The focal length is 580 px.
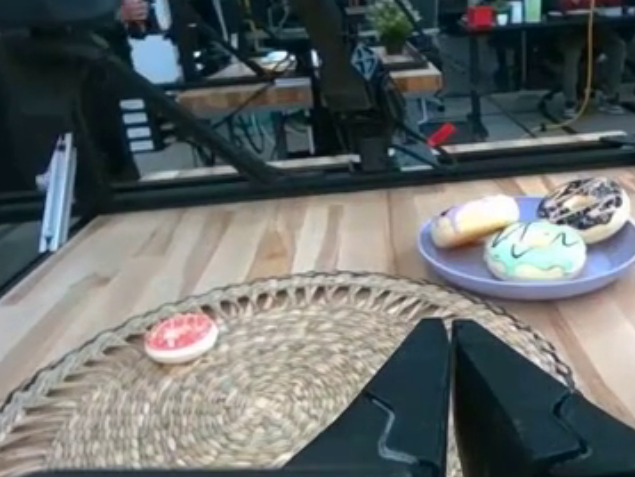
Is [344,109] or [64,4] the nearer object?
[64,4]

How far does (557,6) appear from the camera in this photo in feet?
11.168

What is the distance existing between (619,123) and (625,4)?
29.18 inches

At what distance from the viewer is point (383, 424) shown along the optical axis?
0.065 metres

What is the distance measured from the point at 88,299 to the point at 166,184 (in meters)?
0.298

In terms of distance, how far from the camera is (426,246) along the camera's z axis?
52.2cm

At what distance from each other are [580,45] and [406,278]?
376.1 centimetres

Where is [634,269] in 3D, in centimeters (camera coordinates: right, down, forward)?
(27.1, 2.6, 46.1)

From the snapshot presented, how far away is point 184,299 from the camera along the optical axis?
0.518m

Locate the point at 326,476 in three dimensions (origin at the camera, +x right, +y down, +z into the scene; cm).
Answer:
(0.1, 1.4, 3.5)

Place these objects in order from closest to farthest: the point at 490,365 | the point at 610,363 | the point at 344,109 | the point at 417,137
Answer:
the point at 490,365 < the point at 610,363 < the point at 344,109 < the point at 417,137

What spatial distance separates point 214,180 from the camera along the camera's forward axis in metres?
0.815

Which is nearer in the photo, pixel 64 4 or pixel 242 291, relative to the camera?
pixel 64 4

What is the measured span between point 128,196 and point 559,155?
0.569 metres

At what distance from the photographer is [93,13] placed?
0.309 m

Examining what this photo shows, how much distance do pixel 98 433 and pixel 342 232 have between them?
0.331m

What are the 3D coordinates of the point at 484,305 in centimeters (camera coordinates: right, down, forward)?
(13.0, 5.2, 43.6)

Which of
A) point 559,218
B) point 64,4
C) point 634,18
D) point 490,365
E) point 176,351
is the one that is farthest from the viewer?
point 634,18

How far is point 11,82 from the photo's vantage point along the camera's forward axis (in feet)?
1.063

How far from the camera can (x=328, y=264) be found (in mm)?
558

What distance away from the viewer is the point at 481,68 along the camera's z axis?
12.203 feet

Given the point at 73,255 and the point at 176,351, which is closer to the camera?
the point at 176,351

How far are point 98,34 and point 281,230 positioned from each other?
34.0 centimetres
